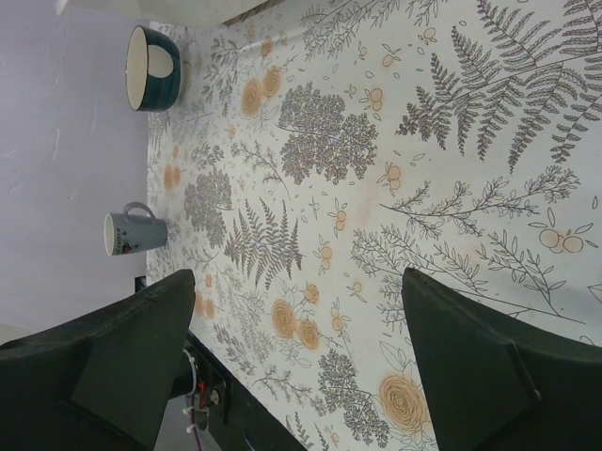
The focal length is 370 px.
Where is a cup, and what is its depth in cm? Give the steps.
Location: (130, 234)
Edges: (105, 231), (164, 223)
Size in pixels = sqrt((164 - 105)**2 + (231 - 223)**2) = 60 px
Real size ~ 9.2 cm
Depth = focal length * real size / size in pixels = 370 * 9.2 / 60 = 56.7 cm
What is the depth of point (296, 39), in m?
0.337
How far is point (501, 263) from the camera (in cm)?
20.5
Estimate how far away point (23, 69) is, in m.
0.595
